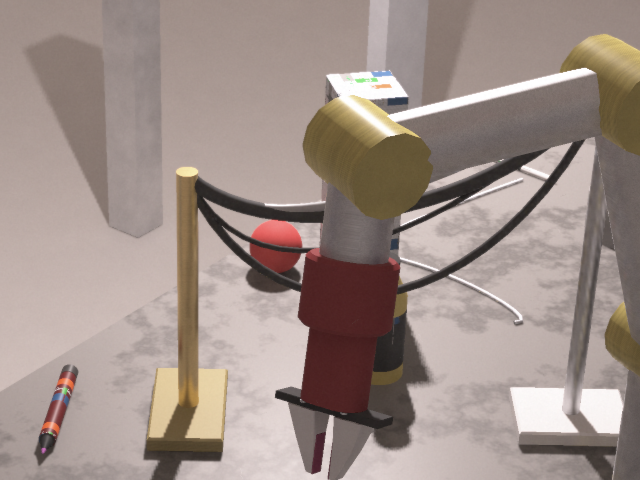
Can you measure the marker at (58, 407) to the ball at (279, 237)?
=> 0.34 metres
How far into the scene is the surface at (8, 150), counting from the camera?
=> 4.02 metres
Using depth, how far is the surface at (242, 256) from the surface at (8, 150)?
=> 2.69 metres
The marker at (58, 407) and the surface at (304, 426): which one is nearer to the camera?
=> the surface at (304, 426)
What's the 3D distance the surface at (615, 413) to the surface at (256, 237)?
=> 0.43 metres
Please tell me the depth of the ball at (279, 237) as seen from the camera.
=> 1.72 metres
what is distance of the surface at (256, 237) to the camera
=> 1.73 metres
